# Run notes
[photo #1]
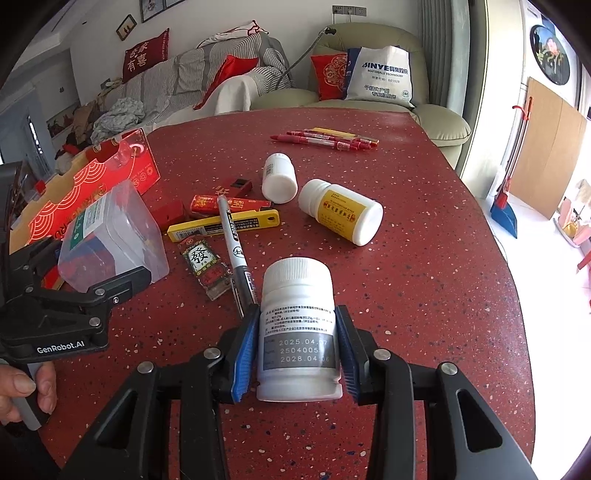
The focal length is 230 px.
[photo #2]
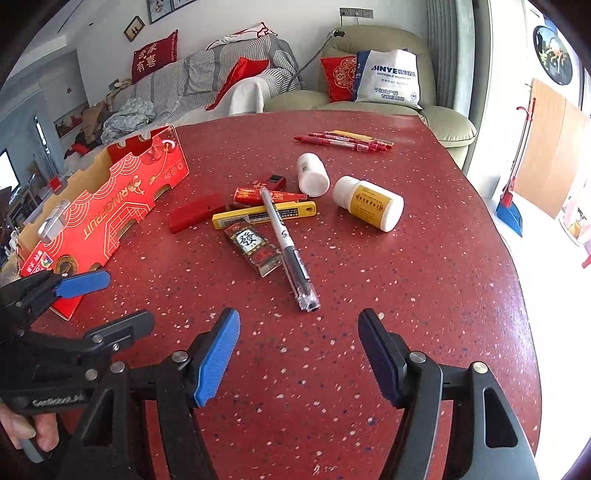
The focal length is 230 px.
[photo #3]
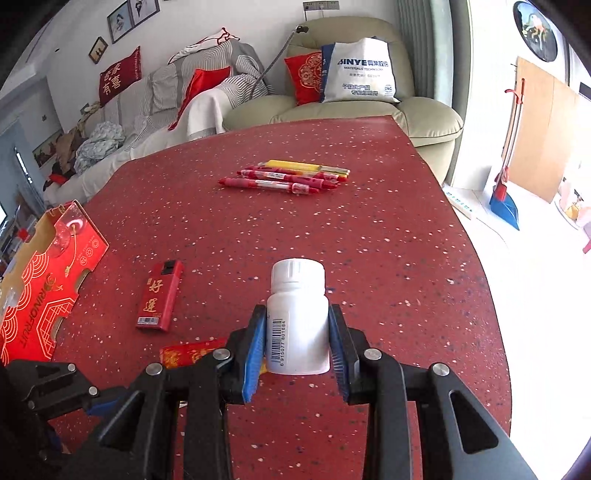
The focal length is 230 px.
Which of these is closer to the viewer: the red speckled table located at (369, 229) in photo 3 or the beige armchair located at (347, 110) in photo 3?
red speckled table

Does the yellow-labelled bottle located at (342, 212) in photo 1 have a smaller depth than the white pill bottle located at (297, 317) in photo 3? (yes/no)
No

